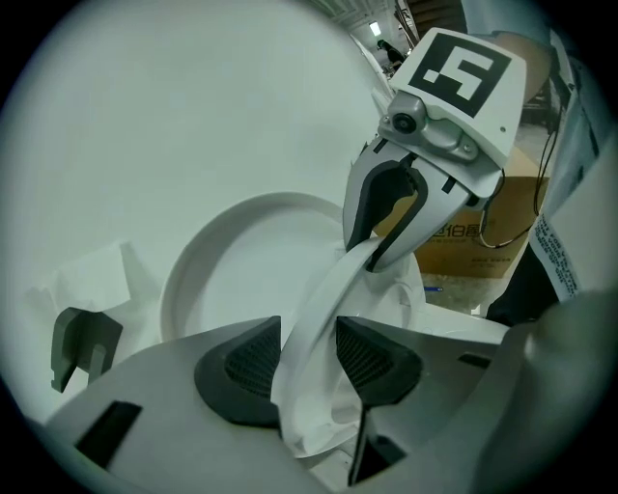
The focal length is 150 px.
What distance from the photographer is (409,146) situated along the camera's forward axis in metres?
0.089

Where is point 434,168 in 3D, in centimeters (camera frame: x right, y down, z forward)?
(9.2, -5.9, 8.0)

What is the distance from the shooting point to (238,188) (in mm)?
307

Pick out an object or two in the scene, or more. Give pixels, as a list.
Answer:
- white wall [192, 97]

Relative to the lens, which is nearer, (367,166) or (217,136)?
(367,166)

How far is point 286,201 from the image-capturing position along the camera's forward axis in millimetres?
199

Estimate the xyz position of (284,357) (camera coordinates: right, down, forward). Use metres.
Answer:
(-0.017, 0.073, 0.082)

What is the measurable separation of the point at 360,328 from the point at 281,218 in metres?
0.171

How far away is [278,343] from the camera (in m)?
0.086

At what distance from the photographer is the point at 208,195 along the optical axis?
26.1 centimetres

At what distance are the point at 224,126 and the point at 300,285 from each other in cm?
40.4

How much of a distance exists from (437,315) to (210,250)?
0.565 meters

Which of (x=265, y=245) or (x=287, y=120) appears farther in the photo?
(x=287, y=120)

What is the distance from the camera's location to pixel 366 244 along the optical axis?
12.6 cm

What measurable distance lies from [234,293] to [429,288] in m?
1.004

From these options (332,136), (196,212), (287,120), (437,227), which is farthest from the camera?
(332,136)

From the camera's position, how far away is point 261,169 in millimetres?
345

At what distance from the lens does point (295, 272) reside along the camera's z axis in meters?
0.220
